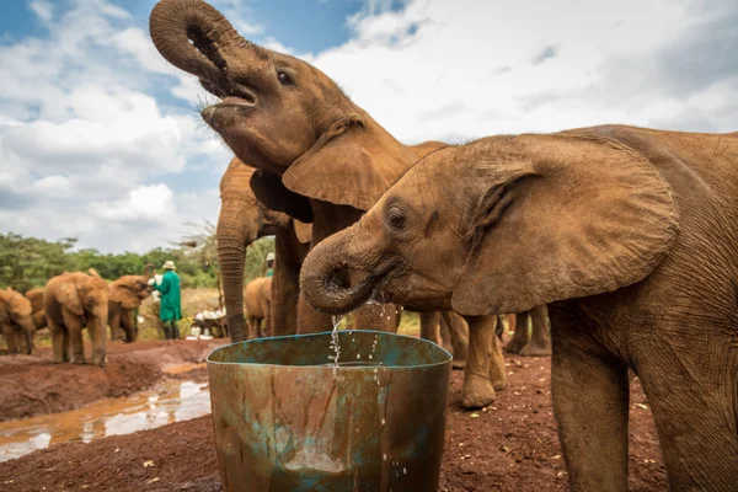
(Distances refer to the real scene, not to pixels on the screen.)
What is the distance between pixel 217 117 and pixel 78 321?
926 centimetres

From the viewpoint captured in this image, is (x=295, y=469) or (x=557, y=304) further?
(x=557, y=304)

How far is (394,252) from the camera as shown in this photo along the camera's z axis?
2492mm

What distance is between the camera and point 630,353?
2.08m

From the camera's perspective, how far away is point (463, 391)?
4.90m

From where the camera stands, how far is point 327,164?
399 cm

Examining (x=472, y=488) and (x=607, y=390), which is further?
(x=472, y=488)

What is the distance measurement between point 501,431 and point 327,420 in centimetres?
269

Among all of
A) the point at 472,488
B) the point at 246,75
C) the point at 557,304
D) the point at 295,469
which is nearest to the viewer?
the point at 295,469

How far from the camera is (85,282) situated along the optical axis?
11.5m

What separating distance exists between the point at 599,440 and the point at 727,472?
0.55 meters

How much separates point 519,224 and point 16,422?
8.60 metres

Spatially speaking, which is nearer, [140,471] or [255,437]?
[255,437]

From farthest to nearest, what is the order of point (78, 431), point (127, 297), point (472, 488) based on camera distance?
point (127, 297) > point (78, 431) > point (472, 488)

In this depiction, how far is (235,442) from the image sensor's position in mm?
2092

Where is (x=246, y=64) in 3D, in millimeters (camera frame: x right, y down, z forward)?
(-852, -1263, 4000)

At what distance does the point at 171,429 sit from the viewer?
5266 millimetres

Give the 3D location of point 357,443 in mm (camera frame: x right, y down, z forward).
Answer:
(-40, 676, 1969)

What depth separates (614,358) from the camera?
2426 millimetres

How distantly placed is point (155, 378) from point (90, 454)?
6.85 meters

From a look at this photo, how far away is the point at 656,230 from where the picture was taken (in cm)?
193

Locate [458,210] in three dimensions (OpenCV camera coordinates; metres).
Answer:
(0.36, -0.14, 2.34)

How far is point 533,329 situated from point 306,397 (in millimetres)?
6421
